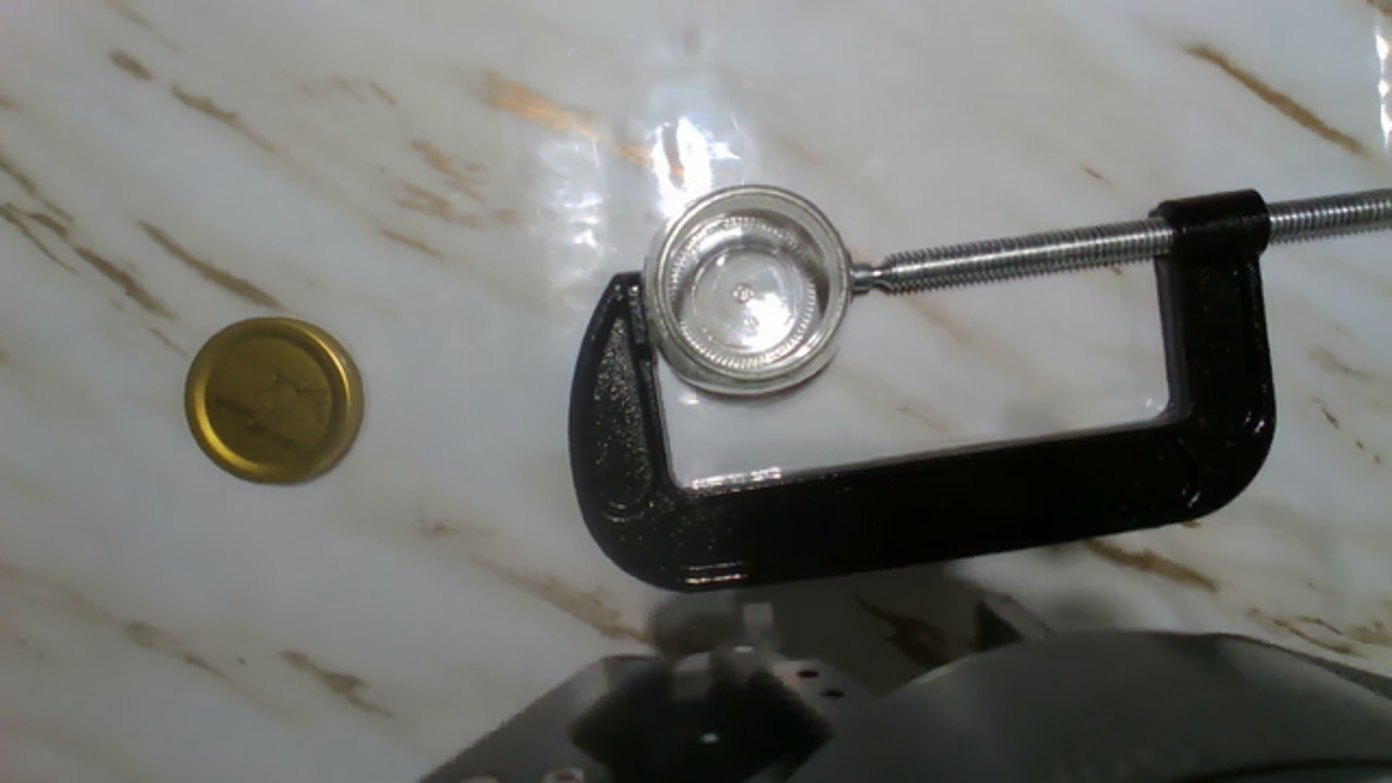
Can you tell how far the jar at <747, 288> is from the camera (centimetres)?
42.5cm.
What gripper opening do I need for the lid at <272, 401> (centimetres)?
About 7.5cm, judging by the image.
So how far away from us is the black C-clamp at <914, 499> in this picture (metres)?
It's about 0.421m away.
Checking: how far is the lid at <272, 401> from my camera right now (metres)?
Close to 0.418m.
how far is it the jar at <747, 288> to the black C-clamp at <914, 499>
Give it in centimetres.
Somewhere around 11.6cm.
